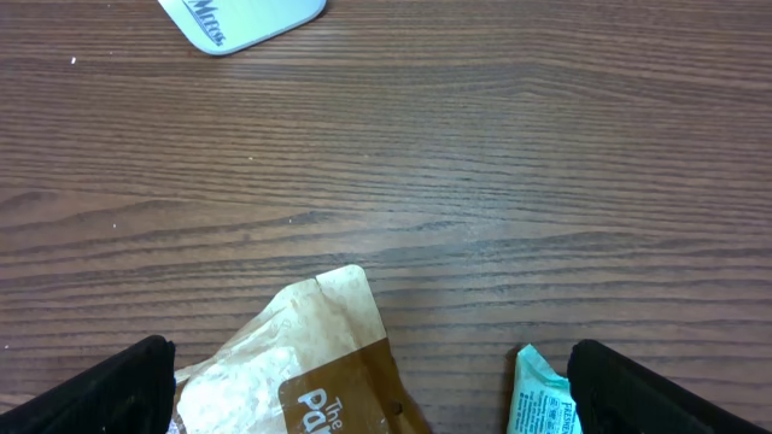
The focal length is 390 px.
For alignment with the brown bag @ (326, 362), how should the TCP move across and up or down in its own frame? Round it. Use a full sentence.
Answer:
In the plane at right angles to the fingers, the tool must move to align with the brown bag @ (326, 362) by 3 centimeters to the left and 8 centimeters down.
Compute the distance along the gripper's forward axis from the finger tips to the brown bag @ (326, 362). Round it. Use a full sentence.
Answer:
Projected onto the approach axis, the distance from the fingertips to the brown bag @ (326, 362) comes to 7 centimeters.
